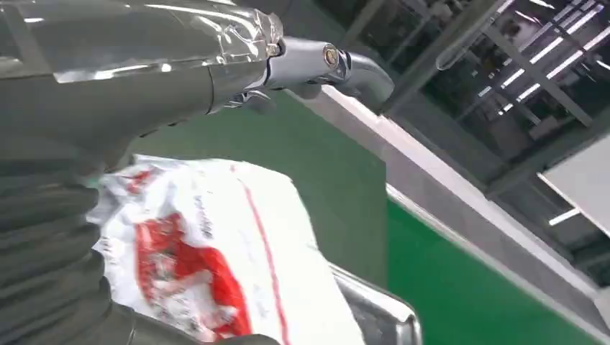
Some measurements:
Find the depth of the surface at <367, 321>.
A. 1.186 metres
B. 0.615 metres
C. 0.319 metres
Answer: C. 0.319 metres
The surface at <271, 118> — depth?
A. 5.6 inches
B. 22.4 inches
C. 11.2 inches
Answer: B. 22.4 inches
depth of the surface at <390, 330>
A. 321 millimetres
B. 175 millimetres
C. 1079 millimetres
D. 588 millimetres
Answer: A. 321 millimetres
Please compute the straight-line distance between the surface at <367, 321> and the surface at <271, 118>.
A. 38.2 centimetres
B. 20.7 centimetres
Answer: A. 38.2 centimetres
